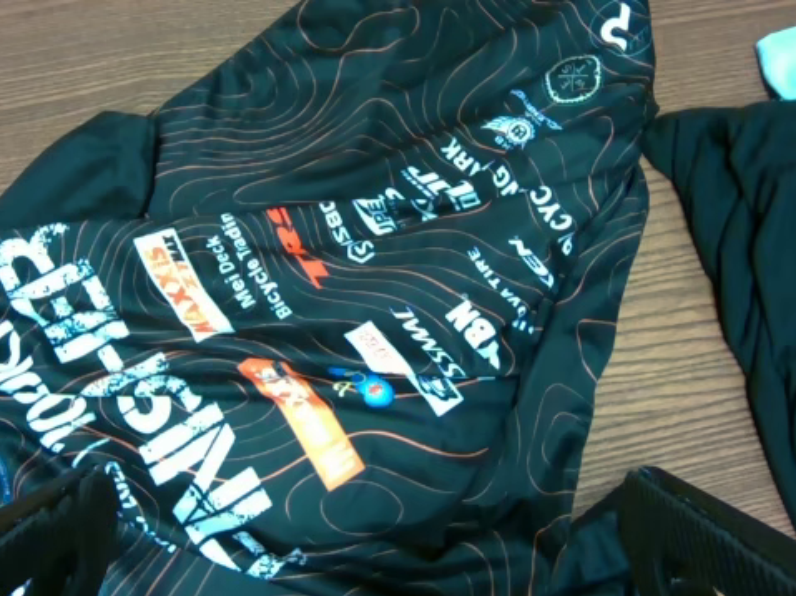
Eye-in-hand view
the fabric near [783, 171] lateral side relative to the gripper	right
approach-axis distance from the gripper tips to the fabric near [783, 171]	10 inches
